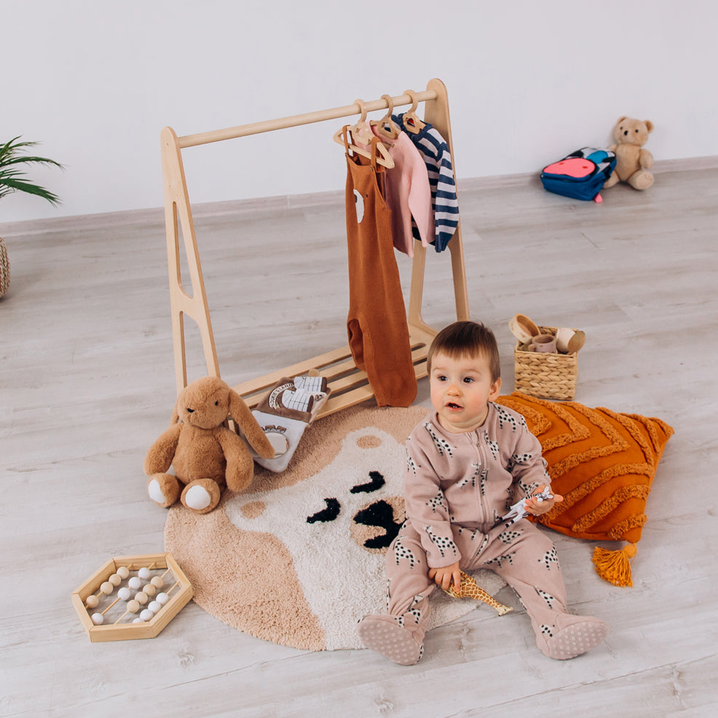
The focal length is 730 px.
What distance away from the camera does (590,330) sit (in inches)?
90.3

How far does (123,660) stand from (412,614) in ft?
1.79

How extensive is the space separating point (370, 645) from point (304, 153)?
7.56 ft

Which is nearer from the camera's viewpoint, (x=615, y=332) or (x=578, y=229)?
(x=615, y=332)

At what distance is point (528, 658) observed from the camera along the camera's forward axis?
132 cm

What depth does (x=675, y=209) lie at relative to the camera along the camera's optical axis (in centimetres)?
308

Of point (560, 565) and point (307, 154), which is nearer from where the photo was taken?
point (560, 565)

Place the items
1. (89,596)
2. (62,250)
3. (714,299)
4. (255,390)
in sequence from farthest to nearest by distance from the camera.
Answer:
1. (62,250)
2. (714,299)
3. (255,390)
4. (89,596)

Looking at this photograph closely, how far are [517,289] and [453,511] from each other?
1.28 m

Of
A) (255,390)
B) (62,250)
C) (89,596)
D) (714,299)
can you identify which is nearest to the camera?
(89,596)

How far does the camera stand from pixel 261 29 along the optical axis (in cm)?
284

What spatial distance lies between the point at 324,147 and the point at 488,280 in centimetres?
101

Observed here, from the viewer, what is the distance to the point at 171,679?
1.31 m

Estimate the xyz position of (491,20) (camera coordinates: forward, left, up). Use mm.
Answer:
(2975, -545, 1388)

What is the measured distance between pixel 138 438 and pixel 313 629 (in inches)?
30.7

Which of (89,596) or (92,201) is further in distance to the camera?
(92,201)

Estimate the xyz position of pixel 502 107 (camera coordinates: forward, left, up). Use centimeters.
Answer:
(316, -63, 109)

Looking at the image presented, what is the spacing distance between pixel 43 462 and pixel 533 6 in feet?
8.39

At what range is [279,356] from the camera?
2.23m

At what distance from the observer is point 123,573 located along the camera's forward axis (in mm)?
1494

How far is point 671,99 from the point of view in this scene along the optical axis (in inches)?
130

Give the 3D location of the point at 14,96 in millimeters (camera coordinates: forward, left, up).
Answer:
(2812, 1336, 1017)

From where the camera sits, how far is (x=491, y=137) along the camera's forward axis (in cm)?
322
